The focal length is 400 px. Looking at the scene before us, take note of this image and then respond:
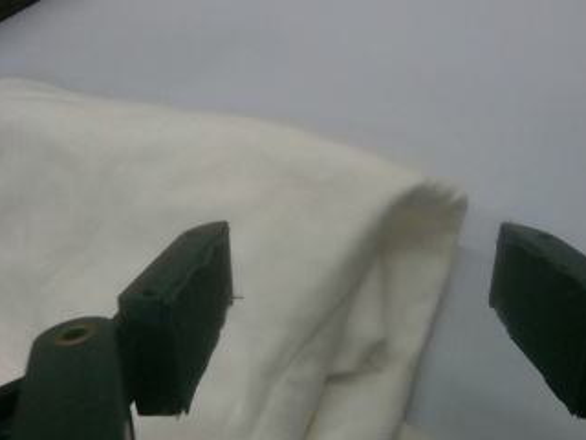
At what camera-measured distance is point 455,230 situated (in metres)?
0.162

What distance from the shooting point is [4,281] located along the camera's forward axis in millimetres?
193

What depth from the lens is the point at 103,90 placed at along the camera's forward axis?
0.994 ft

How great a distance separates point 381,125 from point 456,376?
0.141 m

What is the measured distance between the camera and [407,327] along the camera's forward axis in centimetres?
15.0

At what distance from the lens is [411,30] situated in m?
0.283

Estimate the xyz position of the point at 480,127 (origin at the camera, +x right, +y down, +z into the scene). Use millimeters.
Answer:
(103, -51, 210)

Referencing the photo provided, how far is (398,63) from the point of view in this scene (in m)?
0.260

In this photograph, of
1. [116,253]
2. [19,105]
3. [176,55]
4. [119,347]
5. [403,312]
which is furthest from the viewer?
[176,55]

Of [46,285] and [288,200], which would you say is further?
[46,285]

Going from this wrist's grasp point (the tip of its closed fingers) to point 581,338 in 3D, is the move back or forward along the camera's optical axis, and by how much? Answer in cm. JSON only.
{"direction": "back", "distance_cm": 4.5}

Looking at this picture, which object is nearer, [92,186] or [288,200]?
[288,200]

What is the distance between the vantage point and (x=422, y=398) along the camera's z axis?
135mm

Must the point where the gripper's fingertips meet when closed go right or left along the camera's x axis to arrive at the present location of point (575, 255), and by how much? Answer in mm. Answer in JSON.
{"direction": "right", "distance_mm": 39}

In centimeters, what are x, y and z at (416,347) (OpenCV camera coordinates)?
(4.6, 4.7, 14.5)

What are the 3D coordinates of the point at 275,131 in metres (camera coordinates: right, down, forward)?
(-0.007, -0.036, 0.163)

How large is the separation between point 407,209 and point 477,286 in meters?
0.045

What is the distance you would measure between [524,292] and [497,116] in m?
0.162

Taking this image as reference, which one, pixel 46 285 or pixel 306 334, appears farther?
pixel 46 285

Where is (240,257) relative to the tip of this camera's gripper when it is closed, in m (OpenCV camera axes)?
(-0.037, 0.007, 0.038)

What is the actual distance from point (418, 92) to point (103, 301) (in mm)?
202

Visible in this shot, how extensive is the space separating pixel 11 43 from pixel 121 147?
0.979ft

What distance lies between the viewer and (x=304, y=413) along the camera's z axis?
131 millimetres

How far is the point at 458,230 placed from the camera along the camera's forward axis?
162 mm

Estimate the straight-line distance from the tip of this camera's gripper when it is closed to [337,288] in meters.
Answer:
0.028

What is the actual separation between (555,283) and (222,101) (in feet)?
0.775

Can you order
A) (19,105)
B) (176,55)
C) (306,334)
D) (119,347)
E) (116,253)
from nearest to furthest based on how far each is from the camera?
(119,347)
(306,334)
(116,253)
(19,105)
(176,55)
